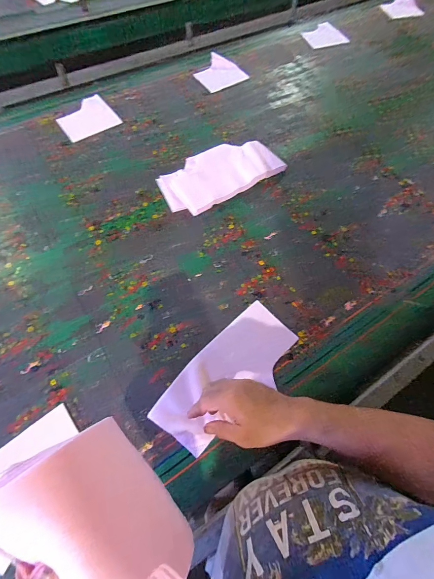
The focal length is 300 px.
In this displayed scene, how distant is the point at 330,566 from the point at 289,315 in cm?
44.3

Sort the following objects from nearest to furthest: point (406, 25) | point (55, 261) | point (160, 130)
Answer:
point (55, 261), point (160, 130), point (406, 25)

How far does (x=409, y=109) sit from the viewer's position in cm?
97.6

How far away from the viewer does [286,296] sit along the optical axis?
0.677 meters

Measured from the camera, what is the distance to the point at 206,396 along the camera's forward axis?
0.423 m

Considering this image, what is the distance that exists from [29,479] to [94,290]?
488mm

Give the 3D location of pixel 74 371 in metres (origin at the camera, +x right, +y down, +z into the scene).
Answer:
(-0.285, 0.163, 0.590)

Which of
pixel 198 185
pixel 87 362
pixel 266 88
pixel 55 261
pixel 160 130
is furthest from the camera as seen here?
pixel 266 88

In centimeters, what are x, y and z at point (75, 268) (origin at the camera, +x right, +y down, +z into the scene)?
(-33.1, -5.0, 68.9)

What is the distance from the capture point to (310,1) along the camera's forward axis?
1.285m

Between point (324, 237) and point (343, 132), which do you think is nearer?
point (324, 237)

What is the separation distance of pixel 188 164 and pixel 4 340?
622 mm

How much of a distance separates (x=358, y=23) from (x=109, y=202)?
50.78 inches

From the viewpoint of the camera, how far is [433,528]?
0.242 metres

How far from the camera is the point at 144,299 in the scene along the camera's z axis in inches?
25.76

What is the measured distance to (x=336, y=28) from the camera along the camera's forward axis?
1195 millimetres

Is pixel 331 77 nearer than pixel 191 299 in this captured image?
No

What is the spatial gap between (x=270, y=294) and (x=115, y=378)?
37.3cm

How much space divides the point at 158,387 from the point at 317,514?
0.343m

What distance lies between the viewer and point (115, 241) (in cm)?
72.3

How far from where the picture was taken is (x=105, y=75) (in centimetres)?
107.2

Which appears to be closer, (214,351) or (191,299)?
(214,351)

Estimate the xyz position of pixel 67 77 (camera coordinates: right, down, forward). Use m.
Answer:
(-0.509, -0.721, 1.004)
